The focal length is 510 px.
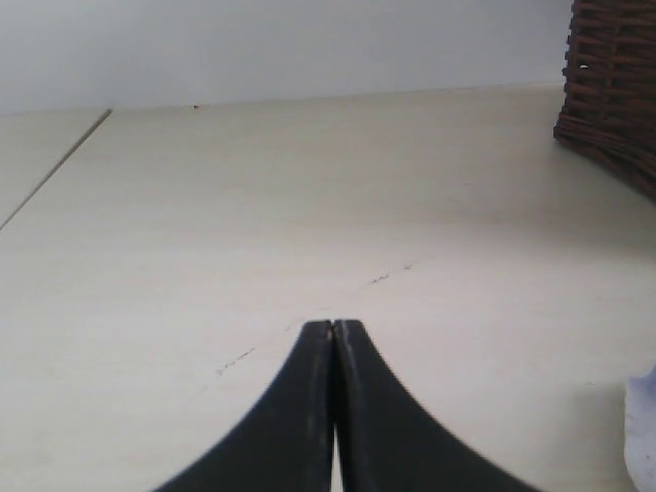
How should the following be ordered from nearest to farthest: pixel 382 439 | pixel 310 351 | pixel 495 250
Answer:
pixel 382 439 → pixel 310 351 → pixel 495 250

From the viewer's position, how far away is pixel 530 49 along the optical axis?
0.60 metres

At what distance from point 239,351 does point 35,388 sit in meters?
0.12

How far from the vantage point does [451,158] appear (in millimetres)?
502

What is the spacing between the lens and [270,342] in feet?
1.10

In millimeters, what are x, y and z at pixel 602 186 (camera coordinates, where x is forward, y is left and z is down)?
(443, -236, -52)

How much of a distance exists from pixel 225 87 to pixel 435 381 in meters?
0.48

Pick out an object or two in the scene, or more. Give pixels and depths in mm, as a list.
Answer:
- wicker basket (620, 100): 420 mm
- tabletop (257, 203): 464 mm
- pale table (309, 183): 485 mm
- white T-shirt (648, 426): 268 mm

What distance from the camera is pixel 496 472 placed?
63 mm

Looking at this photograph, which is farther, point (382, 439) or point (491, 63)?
point (491, 63)

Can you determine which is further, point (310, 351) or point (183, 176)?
point (183, 176)

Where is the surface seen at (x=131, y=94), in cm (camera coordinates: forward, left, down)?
(64.7, 25.1, -19.3)

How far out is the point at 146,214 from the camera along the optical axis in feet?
1.52

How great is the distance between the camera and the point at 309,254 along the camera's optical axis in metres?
0.40

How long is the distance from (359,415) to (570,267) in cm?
33.4

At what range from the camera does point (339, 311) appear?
35.1 cm

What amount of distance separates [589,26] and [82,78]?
1.860 feet

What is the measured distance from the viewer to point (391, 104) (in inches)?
24.21
